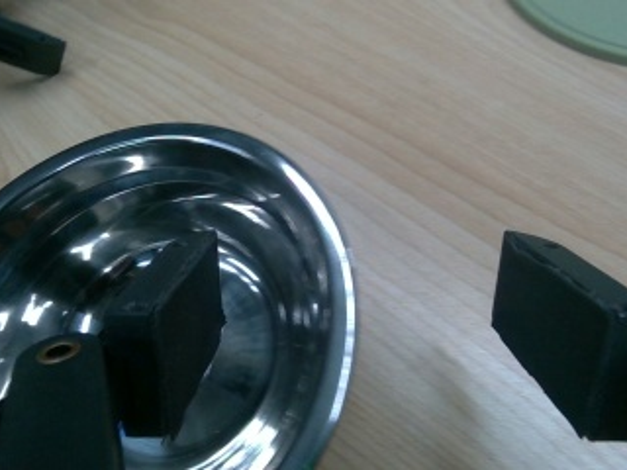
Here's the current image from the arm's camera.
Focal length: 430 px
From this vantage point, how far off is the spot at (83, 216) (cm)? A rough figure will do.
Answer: about 16 cm
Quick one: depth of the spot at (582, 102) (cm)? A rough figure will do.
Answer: about 18 cm
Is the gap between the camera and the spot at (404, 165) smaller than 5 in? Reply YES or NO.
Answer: NO
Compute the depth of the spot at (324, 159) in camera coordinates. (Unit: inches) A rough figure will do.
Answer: about 7 in
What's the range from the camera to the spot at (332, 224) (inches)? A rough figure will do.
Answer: about 5 in
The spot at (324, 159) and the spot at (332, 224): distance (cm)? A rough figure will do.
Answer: about 8 cm
